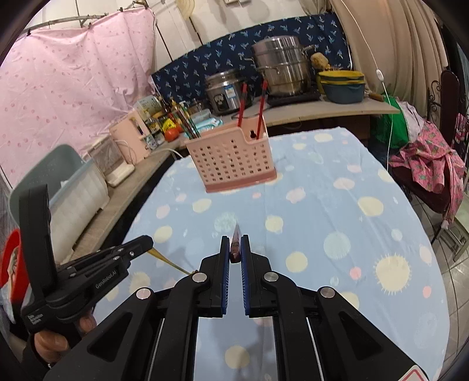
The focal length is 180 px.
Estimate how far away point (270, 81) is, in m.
0.775
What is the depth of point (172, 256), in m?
0.341
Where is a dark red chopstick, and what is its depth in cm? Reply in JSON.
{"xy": [261, 110], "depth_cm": 38.0}
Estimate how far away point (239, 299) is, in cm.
23.7
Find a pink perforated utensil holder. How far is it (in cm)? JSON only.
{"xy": [230, 159], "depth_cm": 40.5}
